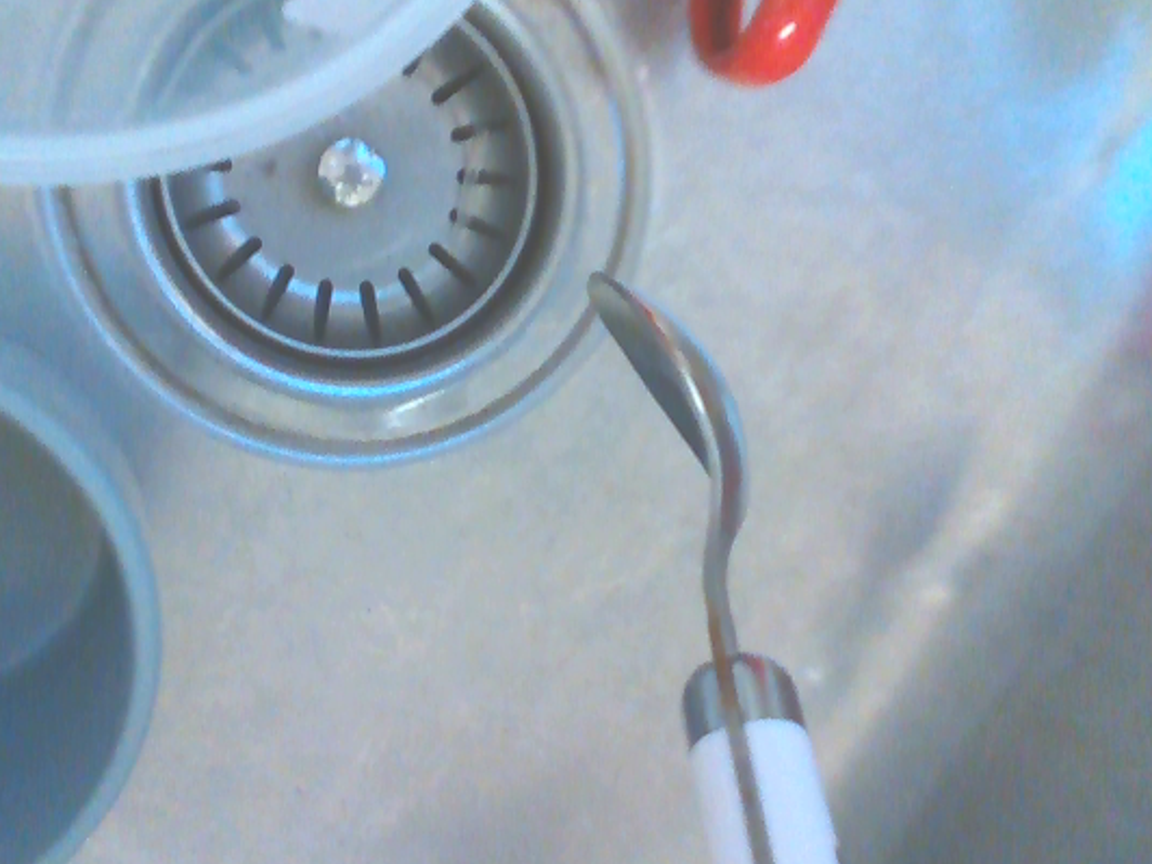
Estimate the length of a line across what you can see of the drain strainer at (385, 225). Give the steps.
Physical size: about 7.3 cm
Edges: (221, 311), (536, 146)
Size in the image = sqrt((536 - 221)^2 + (311 - 146)^2) = 356 px
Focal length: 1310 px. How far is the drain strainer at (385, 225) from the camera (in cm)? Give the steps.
Depth = focal length * physical size / size in the image = 1310 * 7.3 / 356 = 26.9 cm
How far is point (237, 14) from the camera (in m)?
0.251
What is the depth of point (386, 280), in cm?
28.1
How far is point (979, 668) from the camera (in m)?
0.294
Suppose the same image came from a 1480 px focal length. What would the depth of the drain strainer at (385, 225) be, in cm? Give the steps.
Depth = focal length * physical size / size in the image = 1480 * 7.3 / 356 = 30.3 cm
